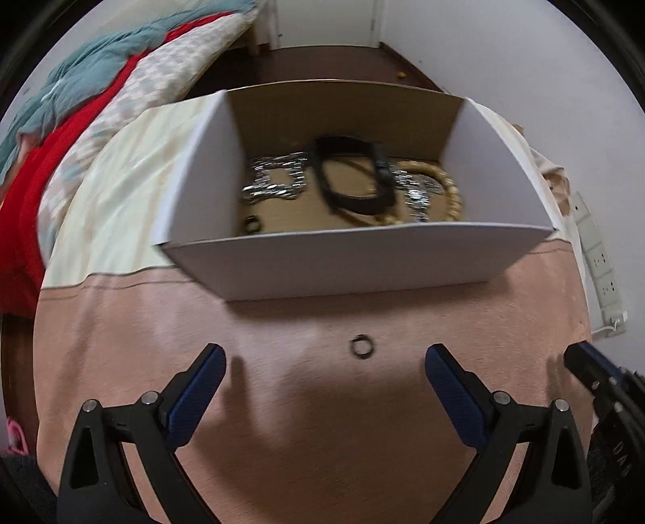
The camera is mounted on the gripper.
- What's the camera depth reading for the pink cloth at (282, 403) in mm? Tell me briefly.
- The range from the camera to the pink cloth at (282, 403) is 118 mm.
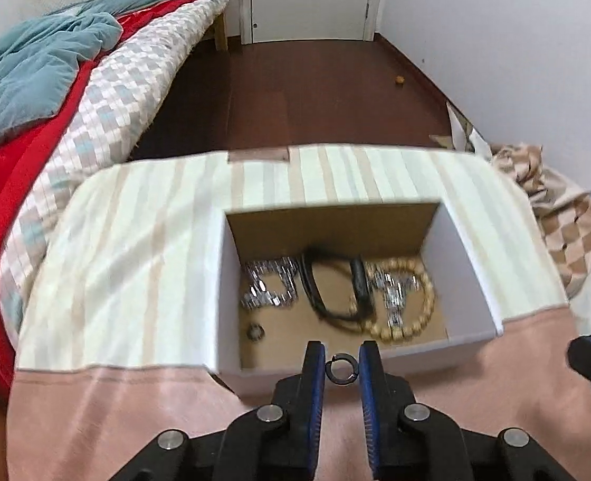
- What's the camera depth reading for the open white cardboard box at (467, 271) in mm? Tell me briefly.
- The range from the camera to the open white cardboard box at (467, 271) is 210 mm.
